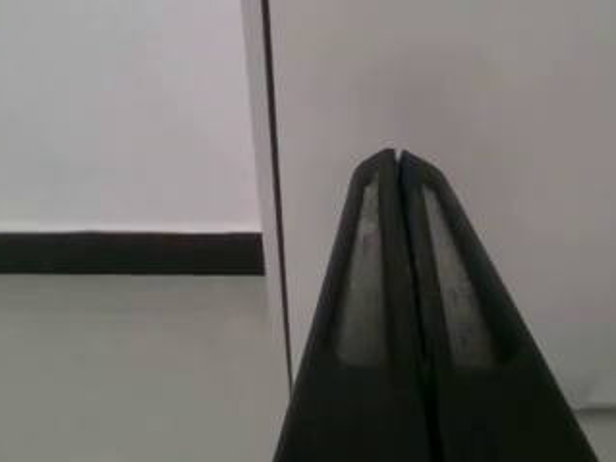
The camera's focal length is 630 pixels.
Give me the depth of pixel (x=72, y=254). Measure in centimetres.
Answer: The depth is 74.4cm.
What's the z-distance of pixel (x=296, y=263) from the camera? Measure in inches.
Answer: Its depth is about 14.2in.
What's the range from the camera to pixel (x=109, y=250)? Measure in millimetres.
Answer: Depth: 739mm.
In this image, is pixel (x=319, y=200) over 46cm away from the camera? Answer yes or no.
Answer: No.
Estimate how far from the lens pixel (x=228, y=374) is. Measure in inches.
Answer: Pixel (x=228, y=374) sits about 26.6in away.
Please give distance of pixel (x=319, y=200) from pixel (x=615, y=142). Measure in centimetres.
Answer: I'd say 14.8cm.
